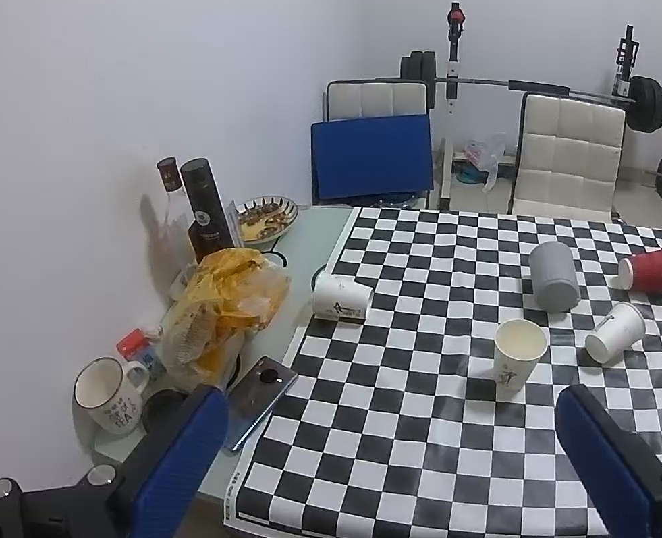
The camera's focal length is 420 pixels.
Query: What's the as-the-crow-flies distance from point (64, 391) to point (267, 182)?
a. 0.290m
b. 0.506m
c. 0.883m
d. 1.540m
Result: c.
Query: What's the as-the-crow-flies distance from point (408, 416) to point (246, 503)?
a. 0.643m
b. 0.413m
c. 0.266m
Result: c.
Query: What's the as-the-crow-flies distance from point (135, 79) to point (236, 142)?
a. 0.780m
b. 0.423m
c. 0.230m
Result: b.
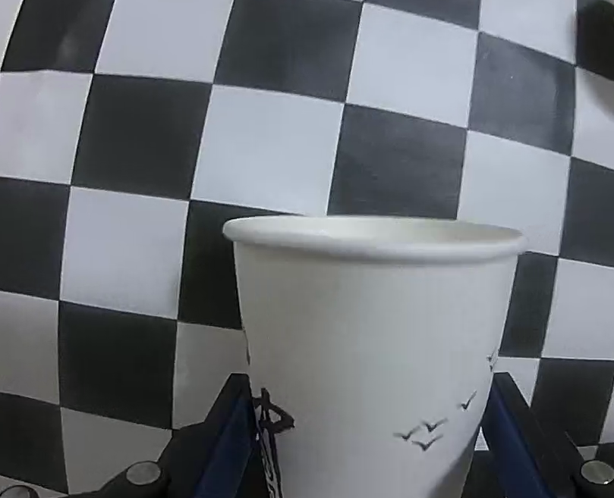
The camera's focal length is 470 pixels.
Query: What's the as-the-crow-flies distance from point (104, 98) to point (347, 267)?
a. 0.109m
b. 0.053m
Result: a.
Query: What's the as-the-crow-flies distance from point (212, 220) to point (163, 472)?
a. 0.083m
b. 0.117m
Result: a.
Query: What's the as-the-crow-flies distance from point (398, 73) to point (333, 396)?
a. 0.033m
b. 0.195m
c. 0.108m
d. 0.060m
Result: c.
